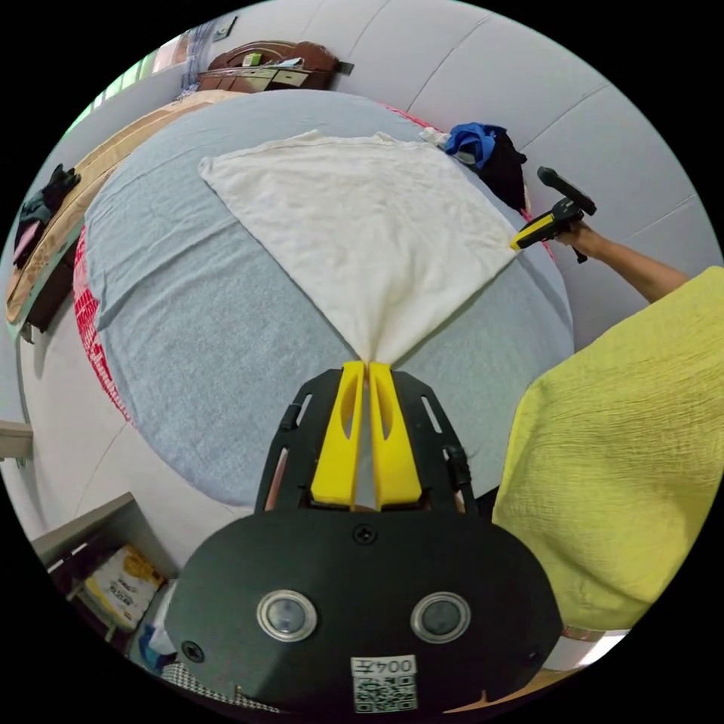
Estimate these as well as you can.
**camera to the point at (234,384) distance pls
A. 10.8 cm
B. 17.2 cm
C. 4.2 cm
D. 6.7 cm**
B. 17.2 cm

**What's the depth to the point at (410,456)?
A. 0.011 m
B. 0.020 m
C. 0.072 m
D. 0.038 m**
C. 0.072 m

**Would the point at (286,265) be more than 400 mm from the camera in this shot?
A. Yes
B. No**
B. No

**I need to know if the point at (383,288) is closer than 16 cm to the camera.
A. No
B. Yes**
A. No

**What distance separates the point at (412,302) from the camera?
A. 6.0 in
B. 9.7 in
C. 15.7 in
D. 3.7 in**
B. 9.7 in

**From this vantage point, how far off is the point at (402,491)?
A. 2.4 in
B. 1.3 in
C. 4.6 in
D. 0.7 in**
A. 2.4 in

